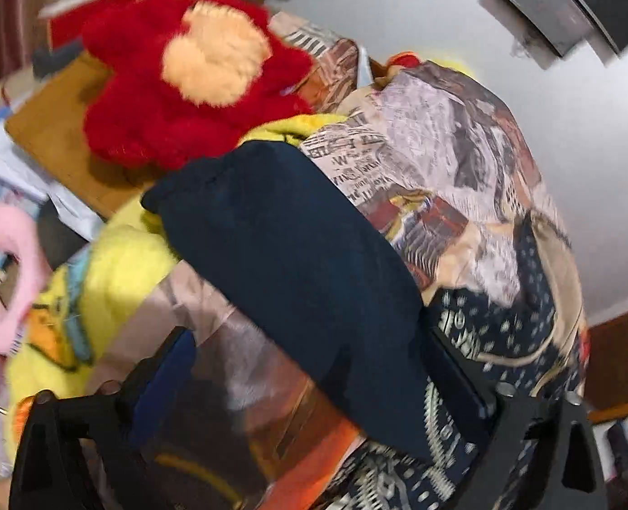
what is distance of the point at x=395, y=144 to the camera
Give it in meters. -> 0.280
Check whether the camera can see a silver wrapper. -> no
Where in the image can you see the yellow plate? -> no yellow plate in this image
